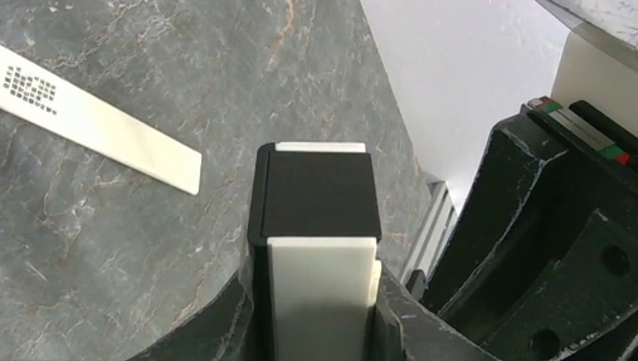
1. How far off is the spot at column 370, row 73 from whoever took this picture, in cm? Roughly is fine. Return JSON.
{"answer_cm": 64}
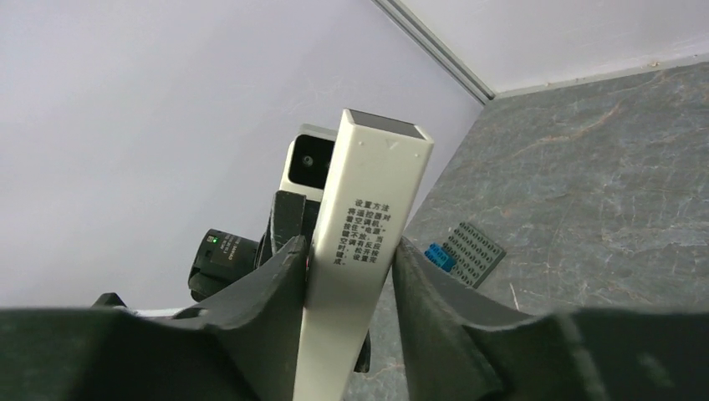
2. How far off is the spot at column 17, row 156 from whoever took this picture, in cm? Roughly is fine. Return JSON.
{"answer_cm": 64}
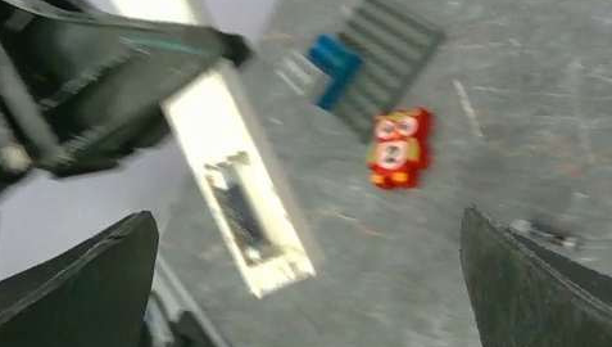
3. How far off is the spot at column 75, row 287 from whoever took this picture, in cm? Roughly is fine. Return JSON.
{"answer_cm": 10}
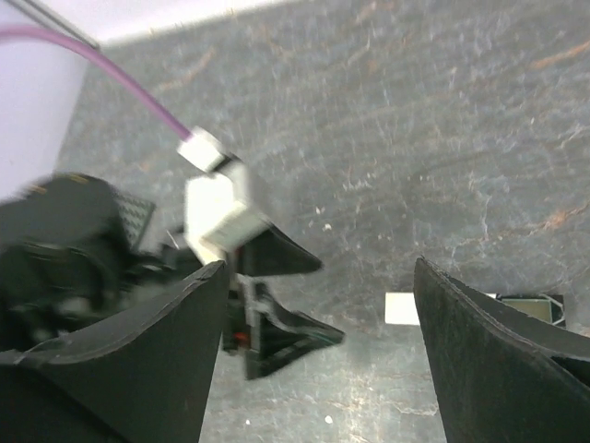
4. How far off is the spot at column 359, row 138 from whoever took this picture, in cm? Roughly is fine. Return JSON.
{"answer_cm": 48}
